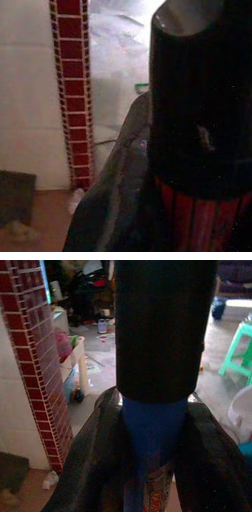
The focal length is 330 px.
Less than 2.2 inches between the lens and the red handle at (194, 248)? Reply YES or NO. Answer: NO.
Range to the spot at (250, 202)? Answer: Around 2.5 inches.
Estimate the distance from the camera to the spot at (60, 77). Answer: Around 30.0 inches.
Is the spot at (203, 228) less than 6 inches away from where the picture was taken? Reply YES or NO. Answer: YES.
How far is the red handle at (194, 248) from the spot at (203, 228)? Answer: Around 0.3 inches.
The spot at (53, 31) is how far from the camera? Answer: Around 27.0 inches.
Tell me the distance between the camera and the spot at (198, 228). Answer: Around 2.6 inches.
